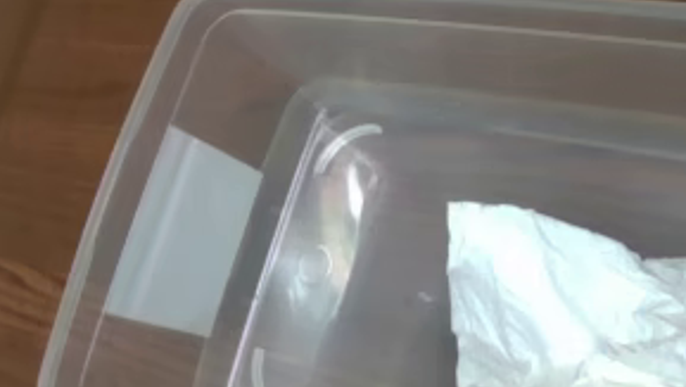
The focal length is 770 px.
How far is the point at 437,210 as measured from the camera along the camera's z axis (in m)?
0.352

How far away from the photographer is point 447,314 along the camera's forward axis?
334 millimetres

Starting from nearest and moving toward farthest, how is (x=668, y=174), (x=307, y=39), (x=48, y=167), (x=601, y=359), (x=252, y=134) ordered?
(x=601, y=359) → (x=668, y=174) → (x=307, y=39) → (x=252, y=134) → (x=48, y=167)

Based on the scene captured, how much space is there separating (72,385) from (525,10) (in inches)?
8.54

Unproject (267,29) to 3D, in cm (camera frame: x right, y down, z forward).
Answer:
(-3.1, -6.8, 33.2)

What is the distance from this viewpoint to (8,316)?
19.04 inches

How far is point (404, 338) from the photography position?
13.43 inches

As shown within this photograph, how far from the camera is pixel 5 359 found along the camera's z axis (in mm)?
474

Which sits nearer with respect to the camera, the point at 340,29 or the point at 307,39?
the point at 340,29

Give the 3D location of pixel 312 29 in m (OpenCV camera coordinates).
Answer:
(-0.011, -0.065, 0.319)

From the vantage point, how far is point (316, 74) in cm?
37.2

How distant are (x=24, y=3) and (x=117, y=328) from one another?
0.327m

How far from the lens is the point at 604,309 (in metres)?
0.265

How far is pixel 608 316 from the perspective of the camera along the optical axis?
0.264 m

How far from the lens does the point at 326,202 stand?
1.248 feet

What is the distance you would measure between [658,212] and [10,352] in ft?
1.239

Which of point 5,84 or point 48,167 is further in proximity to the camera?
point 5,84

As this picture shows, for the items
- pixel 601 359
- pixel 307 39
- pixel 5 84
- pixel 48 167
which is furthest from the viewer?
pixel 5 84

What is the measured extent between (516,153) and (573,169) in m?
0.028

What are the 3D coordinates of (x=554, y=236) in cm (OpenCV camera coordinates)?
(7.8, 1.6, 27.6)

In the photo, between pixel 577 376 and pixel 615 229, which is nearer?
pixel 577 376

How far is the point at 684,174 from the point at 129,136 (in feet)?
0.730

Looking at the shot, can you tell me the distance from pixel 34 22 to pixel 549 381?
0.449 meters
